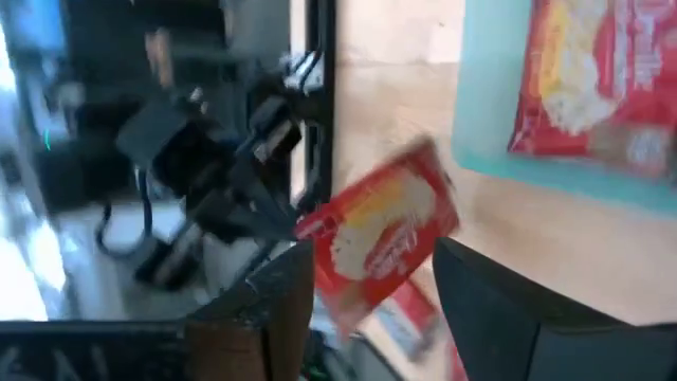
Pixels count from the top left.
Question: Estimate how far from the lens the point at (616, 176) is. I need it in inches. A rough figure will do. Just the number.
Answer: 9

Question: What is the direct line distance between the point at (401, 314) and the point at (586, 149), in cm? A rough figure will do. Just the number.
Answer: 29

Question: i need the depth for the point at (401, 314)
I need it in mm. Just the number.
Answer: 441

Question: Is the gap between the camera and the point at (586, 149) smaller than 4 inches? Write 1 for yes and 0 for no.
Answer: 0

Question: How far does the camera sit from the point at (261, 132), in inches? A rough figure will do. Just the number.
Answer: 12

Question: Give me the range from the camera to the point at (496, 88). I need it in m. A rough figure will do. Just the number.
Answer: 0.30

